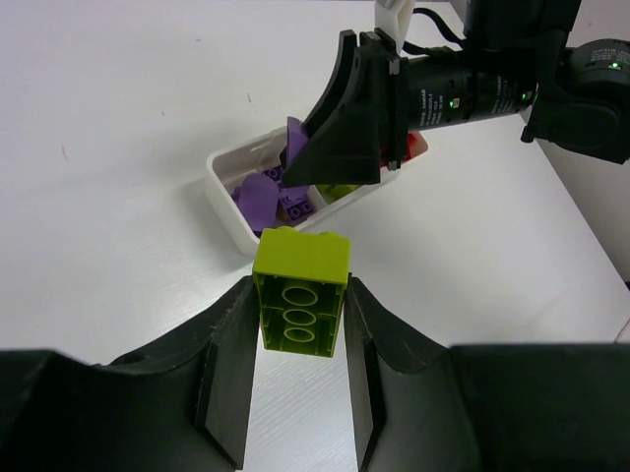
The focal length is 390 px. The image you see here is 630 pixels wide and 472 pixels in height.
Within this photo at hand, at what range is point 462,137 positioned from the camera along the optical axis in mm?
631

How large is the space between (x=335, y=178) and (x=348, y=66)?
0.294ft

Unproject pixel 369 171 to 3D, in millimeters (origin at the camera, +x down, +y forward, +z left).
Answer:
(-52, 308, -41)

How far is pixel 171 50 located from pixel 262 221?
23.5cm

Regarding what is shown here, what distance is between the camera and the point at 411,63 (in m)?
0.279

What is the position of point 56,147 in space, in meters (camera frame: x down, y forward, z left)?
(-0.080, 0.342, 0.235)

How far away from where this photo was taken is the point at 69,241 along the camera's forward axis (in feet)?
1.051

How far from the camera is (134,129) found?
15.01 inches

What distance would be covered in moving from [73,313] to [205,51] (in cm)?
32.5

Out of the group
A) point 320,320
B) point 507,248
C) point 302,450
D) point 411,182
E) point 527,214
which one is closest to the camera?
point 320,320

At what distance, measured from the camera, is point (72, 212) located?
32.9cm

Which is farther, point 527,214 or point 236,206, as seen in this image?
point 527,214

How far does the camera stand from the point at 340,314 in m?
0.144

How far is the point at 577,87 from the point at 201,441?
12.14 inches

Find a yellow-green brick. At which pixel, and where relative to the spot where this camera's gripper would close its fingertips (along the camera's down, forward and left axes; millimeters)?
[300,296], offset (3, -8, 0)

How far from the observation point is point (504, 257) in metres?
0.572

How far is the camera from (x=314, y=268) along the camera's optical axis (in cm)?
12.8

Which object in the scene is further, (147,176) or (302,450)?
(147,176)
